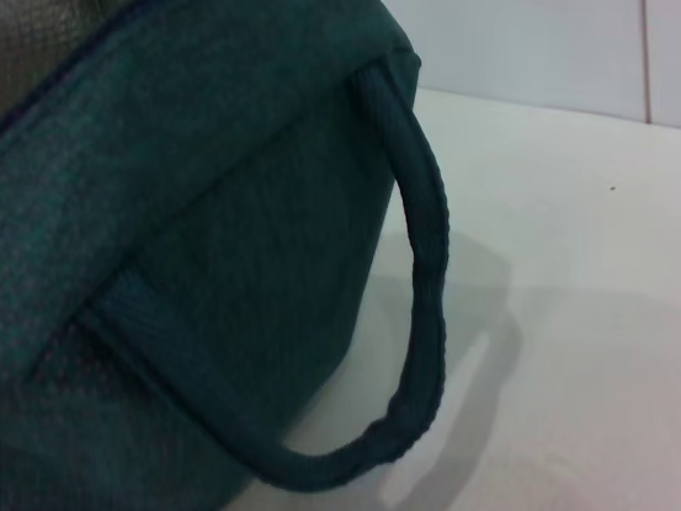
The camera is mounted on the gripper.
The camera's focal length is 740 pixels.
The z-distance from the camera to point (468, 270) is 37.6 centimeters.
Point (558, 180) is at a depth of 41.9 centimeters.
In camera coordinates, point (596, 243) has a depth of 36.7 centimeters.
